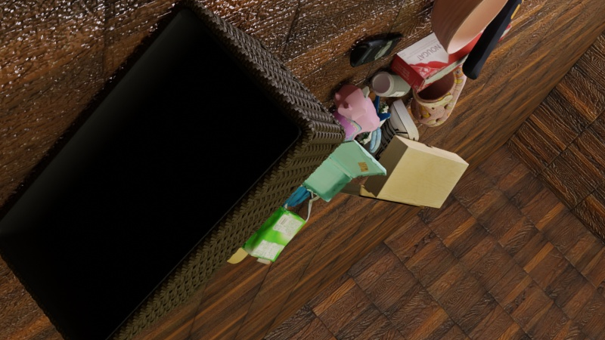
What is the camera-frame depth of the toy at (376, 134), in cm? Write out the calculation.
Edges: (385, 102), (364, 146)
Physical size across the view ≈ 9.5 cm
Size in pixels = √((385 - 364)² + (146 - 102)²) = 49 px
Focal length ≈ 690 px
Depth = focal length × physical size / size in pixels = 690 × 9.5 / 49 = 133.8 cm
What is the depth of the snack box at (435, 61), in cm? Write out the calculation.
Edges: (405, 81), (481, 34)
Physical size across the view ≈ 16.5 cm
Size in pixels = √((481 - 405)² + (81 - 34)²) = 89 px
Depth = focal length × physical size / size in pixels = 690 × 16.5 / 89 = 127.9 cm
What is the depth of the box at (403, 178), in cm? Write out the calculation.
Edges: (343, 190), (468, 164)
Physical size across the view ≈ 27.2 cm
Size in pixels = √((468 - 343)² + (190 - 164)²) = 128 px
Depth = focal length × physical size / size in pixels = 690 × 27.2 / 128 = 146.6 cm
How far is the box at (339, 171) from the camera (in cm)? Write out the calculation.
Edges: (322, 199), (369, 152)
Physical size across the view ≈ 11.4 cm
Size in pixels = √((369 - 322)² + (199 - 152)²) = 66 px
Depth = focal length × physical size / size in pixels = 690 × 11.4 / 66 = 119.2 cm
